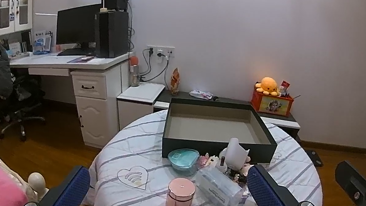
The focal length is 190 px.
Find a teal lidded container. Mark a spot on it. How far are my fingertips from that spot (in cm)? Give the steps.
Where the fingertips would meet: at (166, 161), depth ≈ 13.1 cm
Teal lidded container: at (184, 161), depth ≈ 38.3 cm
Forward = object depth - fingertip depth = 38.3 - 13.1 = 25.2 cm
Right of the fingertips ≈ 3.6 cm
Down from the fingertips ≈ 6.9 cm
Distance = √(forward² + right² + down²) = √(25.2² + 3.6² + 6.9²) = 26.4 cm
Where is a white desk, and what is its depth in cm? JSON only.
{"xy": [85, 66], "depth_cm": 122.1}
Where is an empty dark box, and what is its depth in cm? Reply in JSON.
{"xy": [217, 127], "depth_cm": 56.9}
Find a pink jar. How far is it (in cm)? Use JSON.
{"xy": [180, 195], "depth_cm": 27.8}
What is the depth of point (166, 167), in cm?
40.5
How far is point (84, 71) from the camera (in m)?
1.241
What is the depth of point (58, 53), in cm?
160.5
